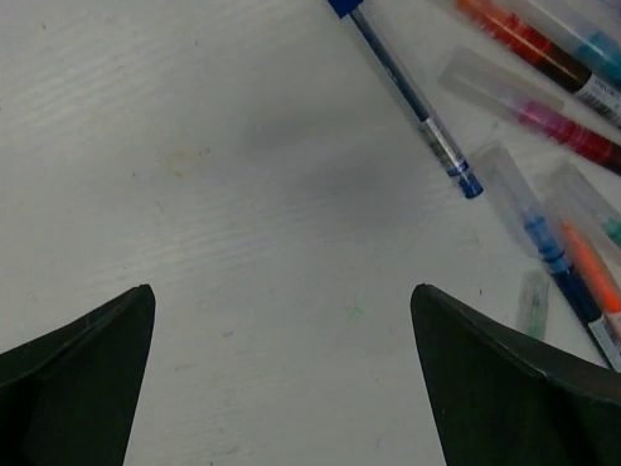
Say whether the arm needs to shift left or right to align with the green pen at (598, 219). Answer: I'm going with right.
Where is the orange pen at (605, 289) left-right relative to the gripper fingers, and how far? (Unit: centimetres) Answer: It comes to 13.1 cm to the right.
Robot, how far forward along the gripper's pointing direction is the green pen at (598, 219) from your fingertips? (Unit: centimetres) Answer: Approx. 4.0 cm.
From the tips of the fingers, how far forward along the approach axis is the orange pen at (605, 289)? (Unit: centimetres) Answer: 2.3 cm more.
